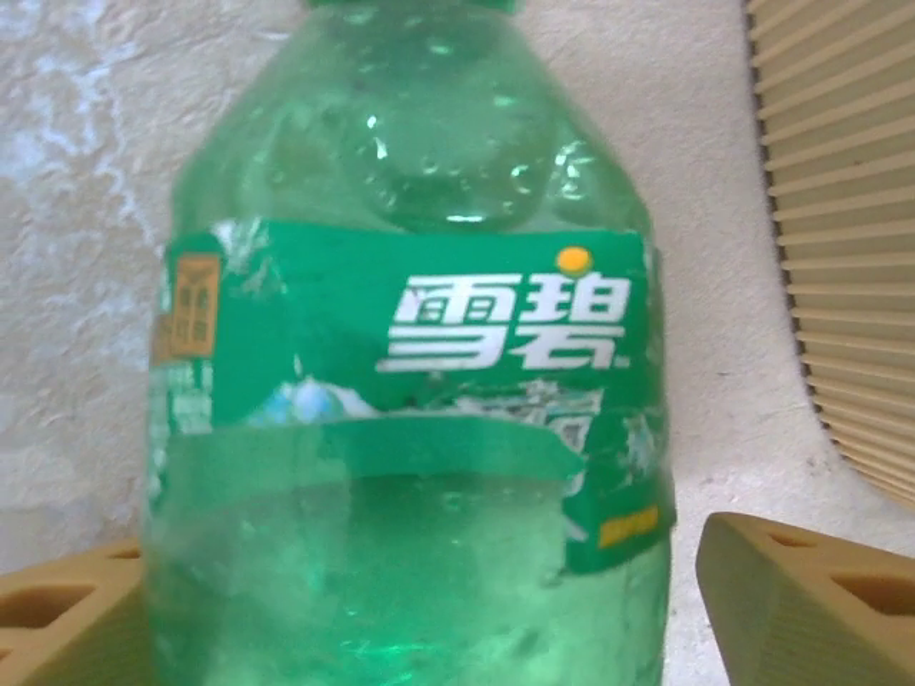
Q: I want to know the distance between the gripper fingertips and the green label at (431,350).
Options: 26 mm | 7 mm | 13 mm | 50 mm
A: 50 mm
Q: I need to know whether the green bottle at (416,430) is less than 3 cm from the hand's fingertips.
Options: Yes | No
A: No
